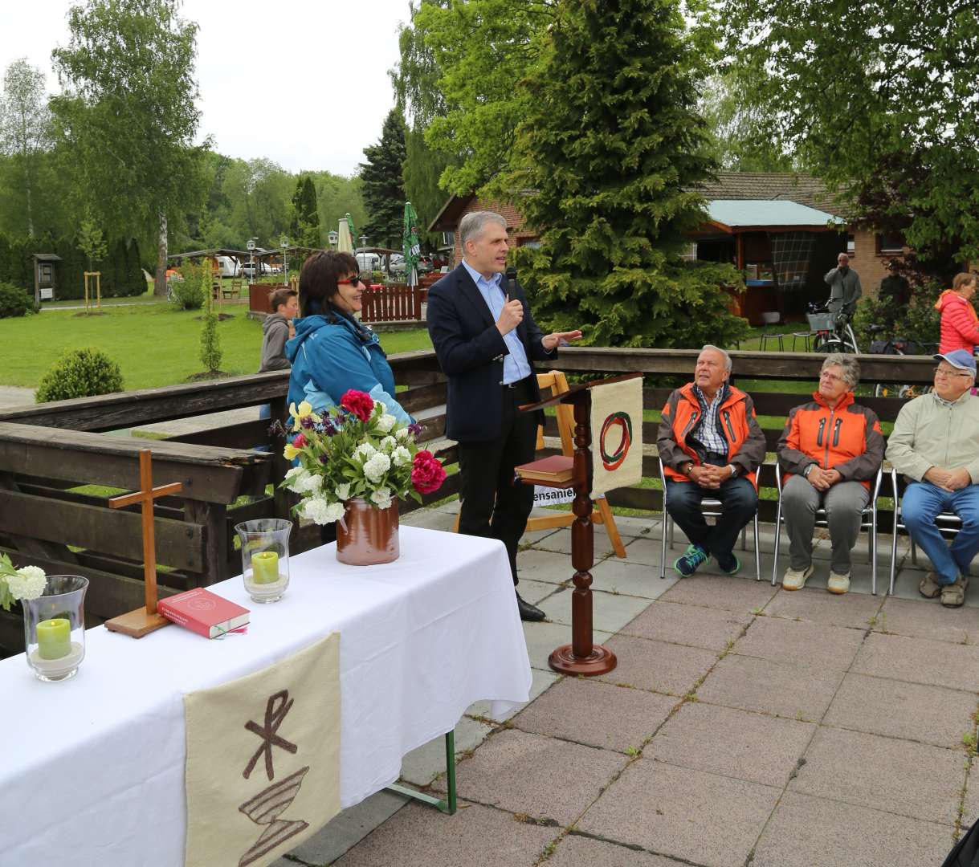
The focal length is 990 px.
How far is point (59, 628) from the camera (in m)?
2.04
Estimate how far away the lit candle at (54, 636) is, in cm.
201.8
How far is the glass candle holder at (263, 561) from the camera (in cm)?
255.9
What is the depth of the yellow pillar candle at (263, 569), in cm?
254.1
